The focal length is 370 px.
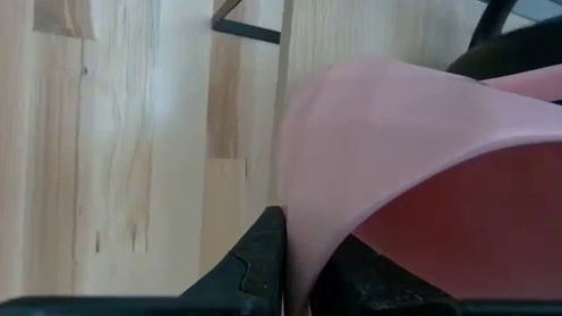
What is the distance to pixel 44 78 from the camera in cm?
25.0

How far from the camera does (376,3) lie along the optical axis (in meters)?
0.196

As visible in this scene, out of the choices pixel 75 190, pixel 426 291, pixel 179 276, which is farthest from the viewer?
pixel 179 276

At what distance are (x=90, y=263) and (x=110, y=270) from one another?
0.052 feet

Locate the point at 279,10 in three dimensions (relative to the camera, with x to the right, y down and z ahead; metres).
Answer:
(-0.002, -0.136, 0.341)

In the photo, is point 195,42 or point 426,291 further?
point 195,42

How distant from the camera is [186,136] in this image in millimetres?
296

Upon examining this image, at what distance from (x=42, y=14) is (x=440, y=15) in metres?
0.264

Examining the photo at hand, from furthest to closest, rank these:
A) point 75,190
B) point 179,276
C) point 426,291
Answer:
point 179,276, point 75,190, point 426,291

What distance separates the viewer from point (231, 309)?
0.034 meters

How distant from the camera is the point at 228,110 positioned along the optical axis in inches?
12.31

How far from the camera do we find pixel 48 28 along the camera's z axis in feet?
0.821

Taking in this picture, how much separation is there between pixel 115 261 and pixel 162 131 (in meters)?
0.106

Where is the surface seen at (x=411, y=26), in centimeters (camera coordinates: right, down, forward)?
(7.2, -7.3, 20.9)

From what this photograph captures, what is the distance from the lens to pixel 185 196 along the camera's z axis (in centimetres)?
29.6

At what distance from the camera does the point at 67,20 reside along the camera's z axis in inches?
10.08

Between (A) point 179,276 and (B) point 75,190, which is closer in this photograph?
(B) point 75,190

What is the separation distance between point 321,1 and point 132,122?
174 millimetres

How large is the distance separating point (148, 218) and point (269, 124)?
0.427 feet

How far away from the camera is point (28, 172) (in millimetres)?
245

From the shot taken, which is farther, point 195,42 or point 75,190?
point 195,42

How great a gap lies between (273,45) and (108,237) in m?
0.212

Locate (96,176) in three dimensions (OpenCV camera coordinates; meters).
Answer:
(-0.138, 0.014, 0.265)
